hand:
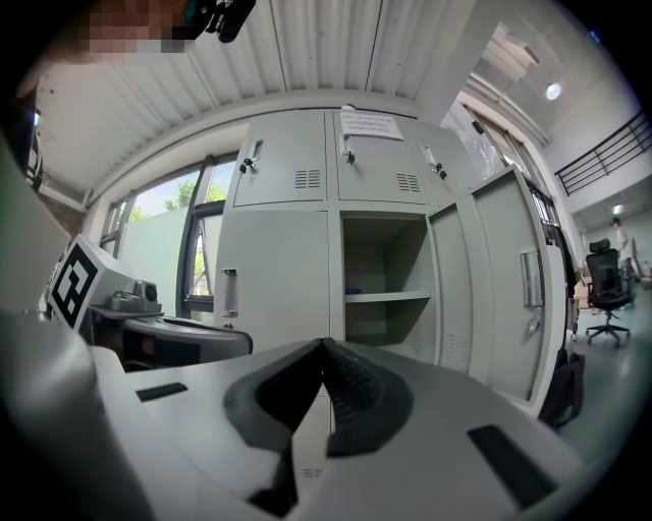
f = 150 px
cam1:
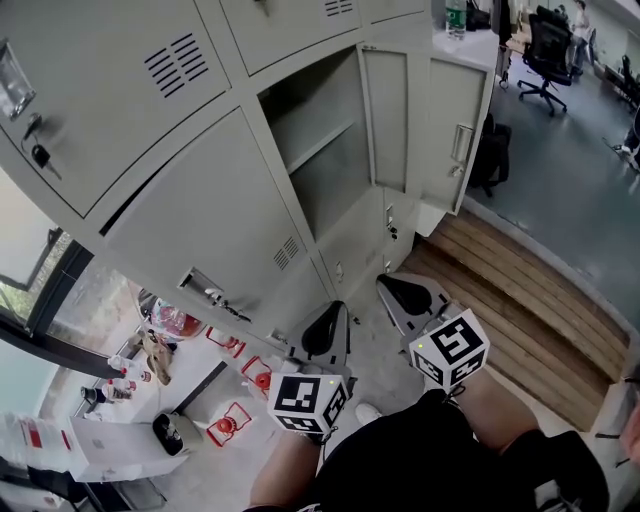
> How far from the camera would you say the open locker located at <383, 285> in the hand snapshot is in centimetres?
Approximately 74.1 cm
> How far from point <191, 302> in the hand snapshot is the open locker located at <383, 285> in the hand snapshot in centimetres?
Approximately 145.2 cm
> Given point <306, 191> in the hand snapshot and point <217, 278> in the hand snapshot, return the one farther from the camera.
Point <306, 191> in the hand snapshot
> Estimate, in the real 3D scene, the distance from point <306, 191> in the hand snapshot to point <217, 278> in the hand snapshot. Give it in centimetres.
Approximately 30.5 cm
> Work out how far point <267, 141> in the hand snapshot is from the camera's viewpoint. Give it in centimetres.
Approximately 42.1 cm
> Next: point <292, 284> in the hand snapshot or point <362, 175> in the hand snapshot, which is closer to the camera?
Point <292, 284> in the hand snapshot
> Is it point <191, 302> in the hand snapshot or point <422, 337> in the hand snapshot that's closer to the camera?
Point <422, 337> in the hand snapshot
